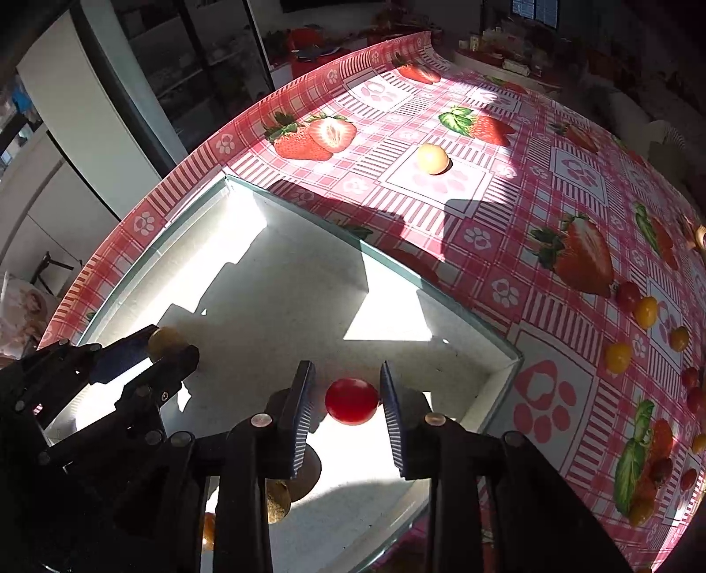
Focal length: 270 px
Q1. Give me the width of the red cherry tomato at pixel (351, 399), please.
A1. Looks like 0.022 m.

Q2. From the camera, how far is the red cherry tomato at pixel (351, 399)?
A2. I'd estimate 0.105 m.

